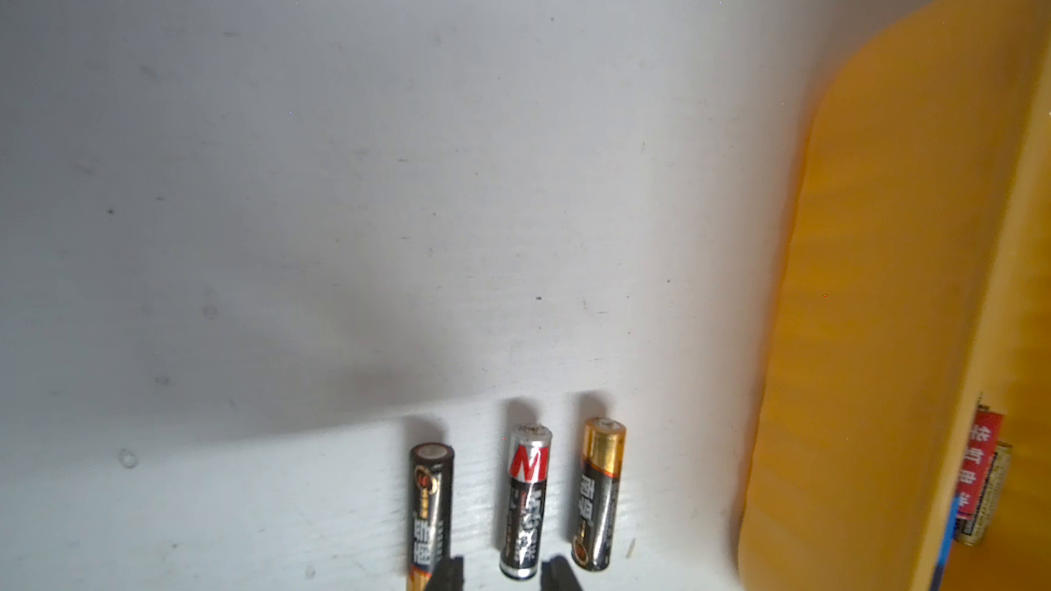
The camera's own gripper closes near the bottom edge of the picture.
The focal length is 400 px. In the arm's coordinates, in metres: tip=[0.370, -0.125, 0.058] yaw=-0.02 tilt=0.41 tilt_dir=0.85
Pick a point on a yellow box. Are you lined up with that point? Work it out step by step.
Yellow box: at (931, 303)
Going straight down, the gripper lands at: (471, 482)
Error right in the picture ≈ 0.104 m
Error up in the picture ≈ 0.058 m
Picture right, in the arm's axes = (cos(yaw), sin(yaw)) = (cos(-0.02), sin(-0.02)) = (1.000, -0.020)
Picture up, in the arm's axes = (-sin(yaw), cos(yaw)) = (0.020, 1.000)
Move = error right * picture right + error up * picture up = 0.104 * (1.000, -0.020) + 0.058 * (0.020, 1.000) = (0.105, 0.056) m
Target = tip + move = (0.370, -0.125) + (0.105, 0.056) = (0.475, -0.069) m
Length of the move = sqrt(0.105^2 + 0.056^2) = 0.119 m
Lined up (within 0.02 m)? 0.119 >= 0.02, so no
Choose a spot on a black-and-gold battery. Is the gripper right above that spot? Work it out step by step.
Black-and-gold battery: at (433, 458)
Going straight down, the gripper lands at: (471, 482)
Error right in the picture ≈ -0.013 m
Error up in the picture ≈ 0.015 m
Picture right, in the arm's axes = (cos(yaw), sin(yaw)) = (cos(-0.02), sin(-0.02)) = (1.000, -0.020)
Picture up, in the arm's axes = (-sin(yaw), cos(yaw)) = (0.020, 1.000)
Move = error right * picture right + error up * picture up = -0.013 * (1.000, -0.020) + 0.015 * (0.020, 1.000) = (-0.013, 0.015) m
Target = tip + move = (0.370, -0.125) + (-0.013, 0.015) = (0.357, -0.110) m
Length of the move = sqrt((-0.013)^2 + 0.015^2) = 0.01985 m
Lined up (within 0.02 m)? 0.01985 < 0.02, so yes
